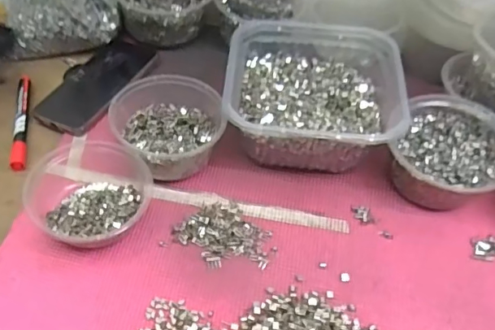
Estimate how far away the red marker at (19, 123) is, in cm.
56.7
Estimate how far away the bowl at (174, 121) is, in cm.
50.8
